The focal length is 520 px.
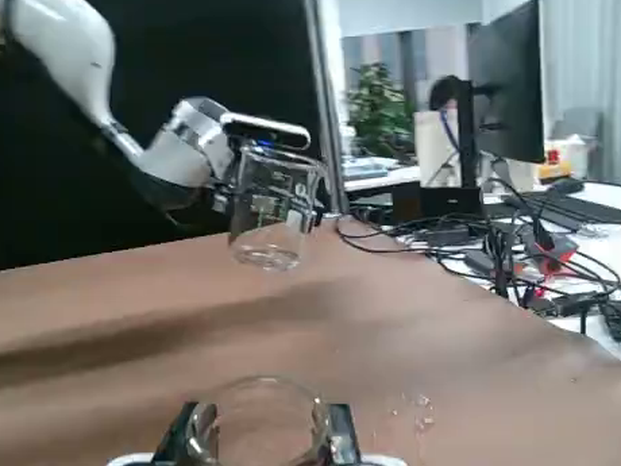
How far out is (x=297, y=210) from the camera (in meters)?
0.63

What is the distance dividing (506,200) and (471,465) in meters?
1.08

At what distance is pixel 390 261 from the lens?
1.00 meters

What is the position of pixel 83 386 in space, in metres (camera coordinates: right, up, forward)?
(-0.277, -0.187, 0.622)

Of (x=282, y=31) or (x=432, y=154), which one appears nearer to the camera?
(x=282, y=31)

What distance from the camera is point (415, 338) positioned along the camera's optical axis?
645mm

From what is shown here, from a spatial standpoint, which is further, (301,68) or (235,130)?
(301,68)

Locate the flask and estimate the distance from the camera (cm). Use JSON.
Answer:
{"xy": [258, 443], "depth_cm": 17.0}

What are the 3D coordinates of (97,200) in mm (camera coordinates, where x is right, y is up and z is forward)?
(-580, 88, 1411)

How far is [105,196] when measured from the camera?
55.60 inches

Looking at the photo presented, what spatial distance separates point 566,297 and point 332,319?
312mm

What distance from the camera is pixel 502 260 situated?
783 millimetres

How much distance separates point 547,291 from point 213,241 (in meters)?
0.91

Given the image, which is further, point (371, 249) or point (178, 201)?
point (371, 249)

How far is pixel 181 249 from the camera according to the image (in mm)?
1377

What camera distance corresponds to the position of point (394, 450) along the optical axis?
43.3cm

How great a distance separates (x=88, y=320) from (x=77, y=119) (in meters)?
0.38

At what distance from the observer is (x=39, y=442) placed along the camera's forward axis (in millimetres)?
509
